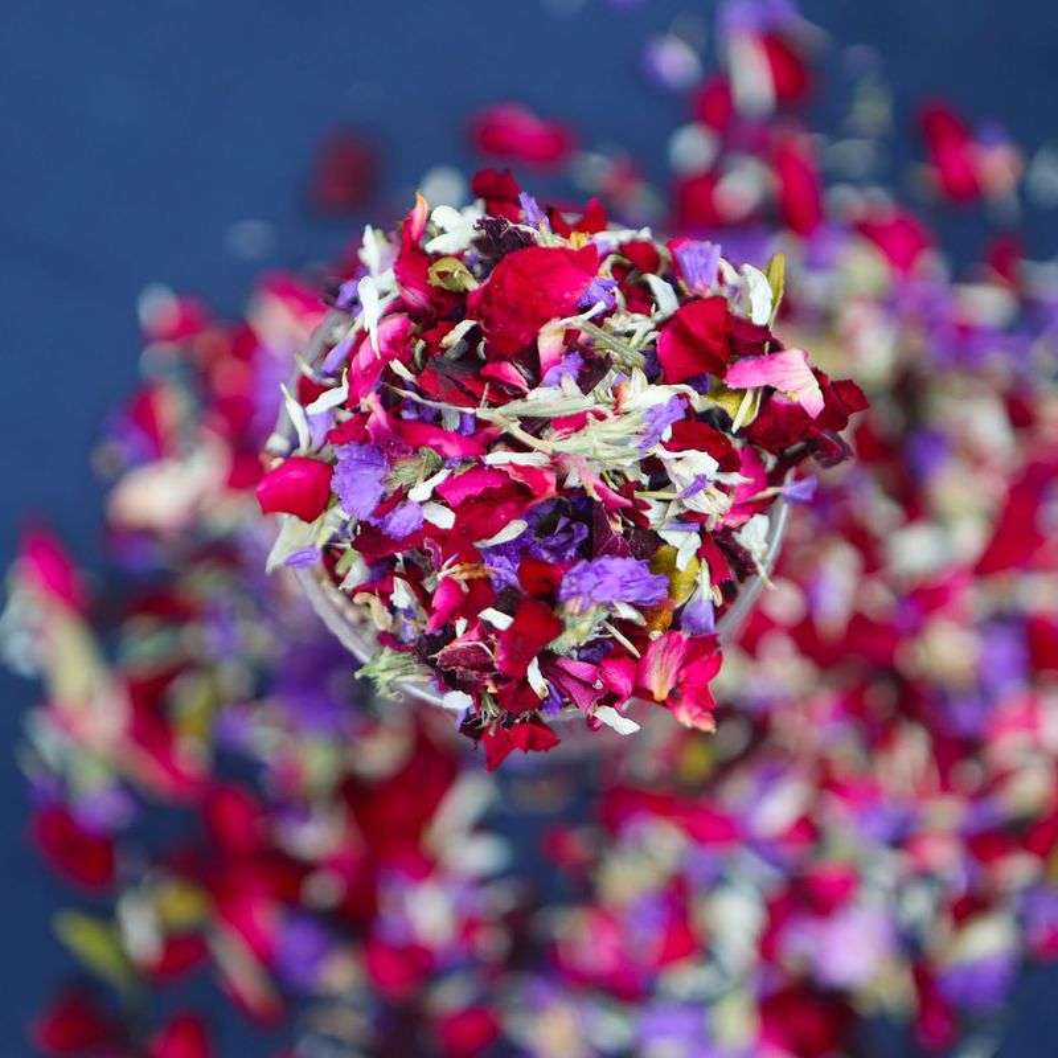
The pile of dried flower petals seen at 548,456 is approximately 75 mm in width.
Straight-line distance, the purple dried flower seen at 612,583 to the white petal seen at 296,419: 52 mm.
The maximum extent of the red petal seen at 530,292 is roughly 18 mm.
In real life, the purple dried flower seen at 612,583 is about 14 mm long.
